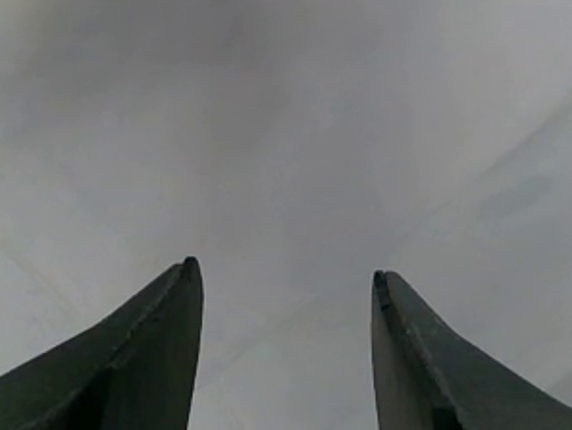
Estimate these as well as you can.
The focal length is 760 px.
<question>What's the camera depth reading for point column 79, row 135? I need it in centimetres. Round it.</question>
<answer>21 centimetres</answer>
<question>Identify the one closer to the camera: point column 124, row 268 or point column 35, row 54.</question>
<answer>point column 35, row 54</answer>
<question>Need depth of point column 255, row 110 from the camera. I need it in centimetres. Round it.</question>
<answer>21 centimetres</answer>
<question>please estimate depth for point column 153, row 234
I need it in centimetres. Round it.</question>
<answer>22 centimetres</answer>
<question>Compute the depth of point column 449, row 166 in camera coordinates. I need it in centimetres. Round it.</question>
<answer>24 centimetres</answer>
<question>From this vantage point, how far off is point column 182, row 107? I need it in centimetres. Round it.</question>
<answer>21 centimetres</answer>
